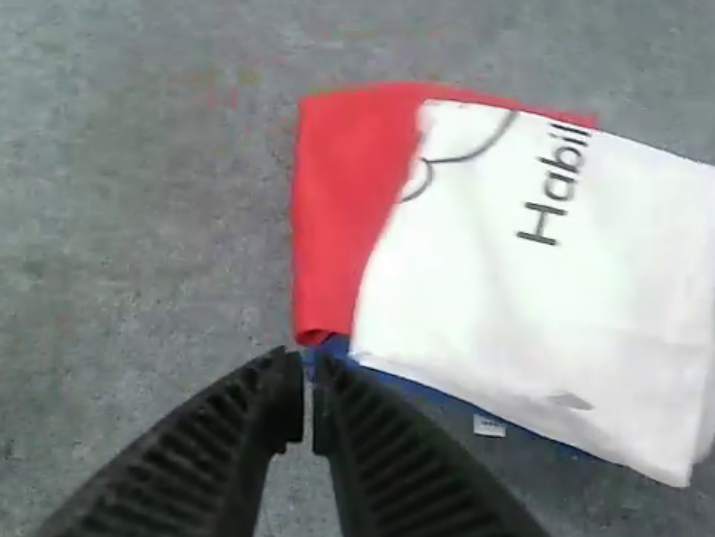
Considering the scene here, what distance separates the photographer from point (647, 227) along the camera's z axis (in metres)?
0.31

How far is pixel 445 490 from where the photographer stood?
0.310 feet

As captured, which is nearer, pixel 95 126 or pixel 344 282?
pixel 344 282

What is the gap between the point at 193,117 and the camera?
1.242ft

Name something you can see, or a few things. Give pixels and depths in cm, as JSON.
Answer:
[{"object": "white shirt", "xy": [547, 303], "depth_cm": 29.0}, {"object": "red shirt", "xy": [333, 202], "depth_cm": 31.8}]

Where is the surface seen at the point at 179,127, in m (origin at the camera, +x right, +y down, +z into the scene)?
(-0.100, -0.079, 0.375)

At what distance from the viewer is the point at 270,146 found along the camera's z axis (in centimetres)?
37.9

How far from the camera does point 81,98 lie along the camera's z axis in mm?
373

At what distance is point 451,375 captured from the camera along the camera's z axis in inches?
11.00

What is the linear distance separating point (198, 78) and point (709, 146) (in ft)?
1.03

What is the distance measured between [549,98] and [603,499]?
0.23 m

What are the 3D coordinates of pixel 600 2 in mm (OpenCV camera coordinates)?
(161, -176, 448)

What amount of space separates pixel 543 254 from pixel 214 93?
0.21 m

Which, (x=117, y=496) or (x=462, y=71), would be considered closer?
(x=117, y=496)

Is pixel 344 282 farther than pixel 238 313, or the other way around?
pixel 238 313

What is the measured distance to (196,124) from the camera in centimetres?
37.7

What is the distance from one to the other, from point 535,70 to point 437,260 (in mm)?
187

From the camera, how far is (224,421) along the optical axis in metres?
0.11
